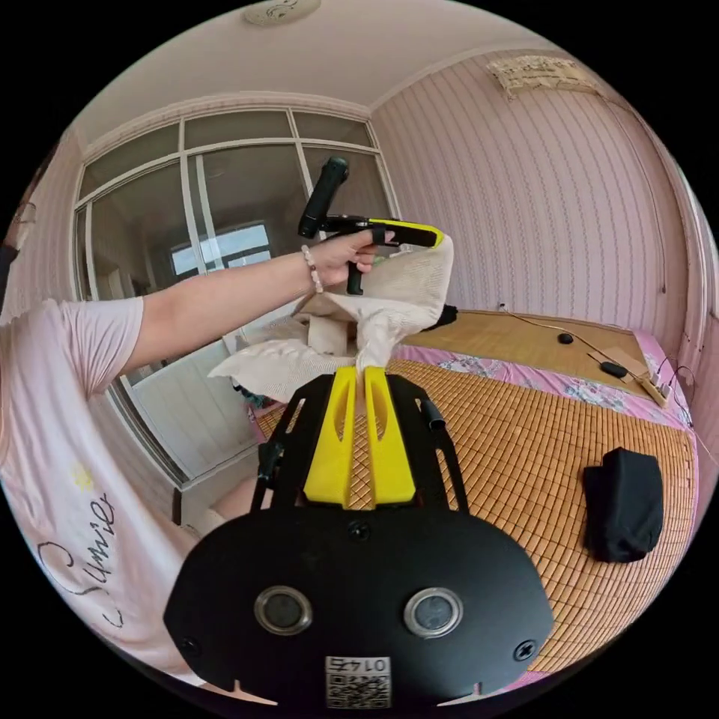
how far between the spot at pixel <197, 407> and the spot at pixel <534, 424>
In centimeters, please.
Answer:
~180.5 cm.
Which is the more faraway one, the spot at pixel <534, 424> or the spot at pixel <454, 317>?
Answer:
The spot at pixel <454, 317>.
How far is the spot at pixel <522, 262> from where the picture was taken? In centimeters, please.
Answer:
~115.4 cm.
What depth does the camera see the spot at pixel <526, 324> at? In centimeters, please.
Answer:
~109.6 cm.
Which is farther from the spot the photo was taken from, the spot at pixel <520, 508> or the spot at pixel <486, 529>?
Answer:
The spot at pixel <520, 508>.
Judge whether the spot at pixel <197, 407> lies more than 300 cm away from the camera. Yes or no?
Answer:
No.
